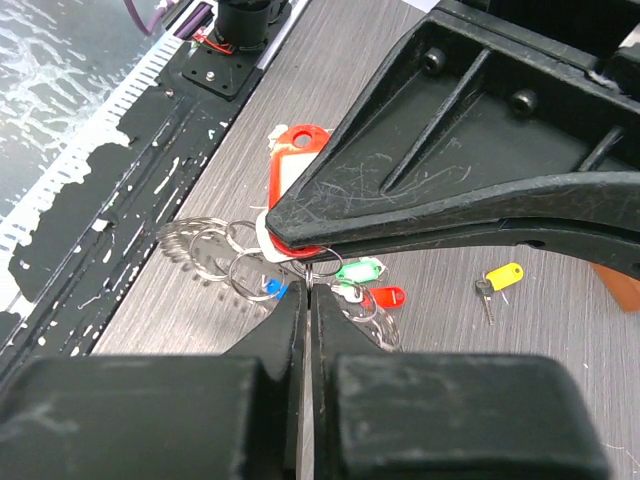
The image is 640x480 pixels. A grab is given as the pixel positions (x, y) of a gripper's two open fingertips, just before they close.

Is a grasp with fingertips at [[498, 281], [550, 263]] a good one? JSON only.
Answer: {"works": false, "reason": "finger_hits_object"}

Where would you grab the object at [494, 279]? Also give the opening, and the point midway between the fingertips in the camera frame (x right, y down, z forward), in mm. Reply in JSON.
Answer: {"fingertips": [[492, 261], [511, 294]], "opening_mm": 43, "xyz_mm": [224, 40, 468]}

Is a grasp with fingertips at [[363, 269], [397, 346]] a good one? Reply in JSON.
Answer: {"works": false, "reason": "slips"}

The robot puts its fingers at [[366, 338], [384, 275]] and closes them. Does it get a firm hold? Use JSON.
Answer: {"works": true}

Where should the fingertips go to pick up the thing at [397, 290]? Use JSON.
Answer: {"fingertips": [[378, 335], [384, 281]]}

